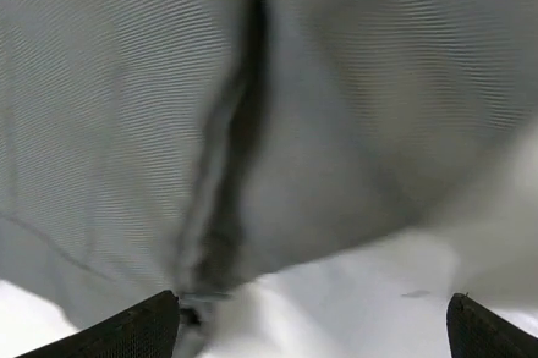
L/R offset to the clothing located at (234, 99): 2.2 centimetres left
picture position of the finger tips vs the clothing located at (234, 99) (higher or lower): lower
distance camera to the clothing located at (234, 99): 13.6 centimetres
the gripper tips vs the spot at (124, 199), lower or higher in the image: lower
